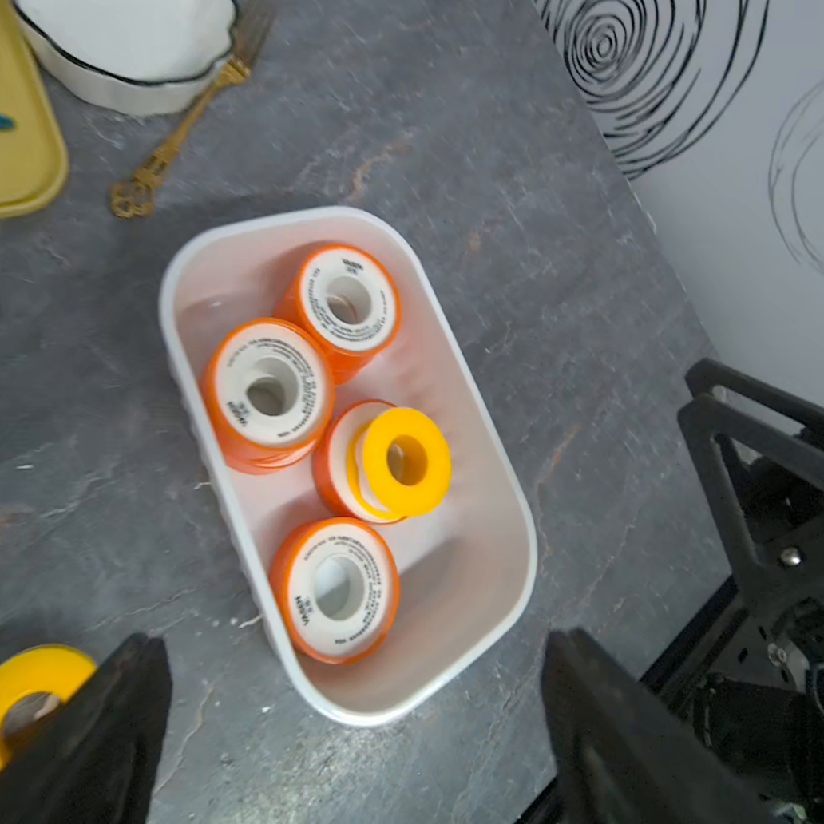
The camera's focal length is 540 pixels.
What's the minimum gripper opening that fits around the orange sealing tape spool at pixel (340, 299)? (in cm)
6.7 centimeters.
